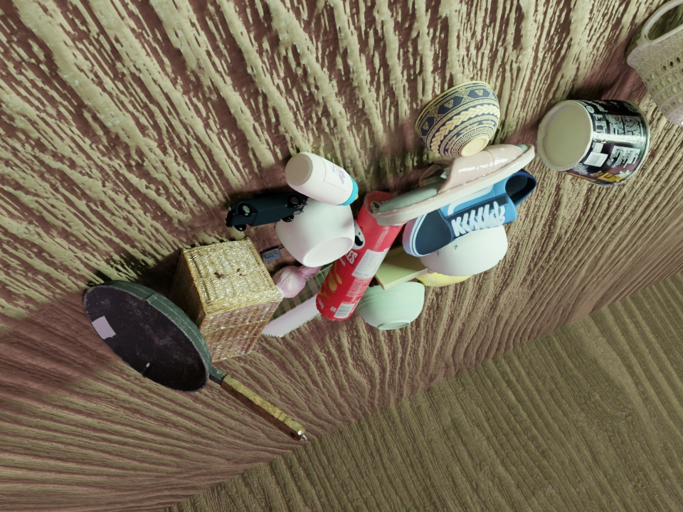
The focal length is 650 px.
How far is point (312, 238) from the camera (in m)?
1.01
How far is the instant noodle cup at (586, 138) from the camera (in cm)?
98.2
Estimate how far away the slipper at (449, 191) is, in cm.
93.0
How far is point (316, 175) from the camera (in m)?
0.82
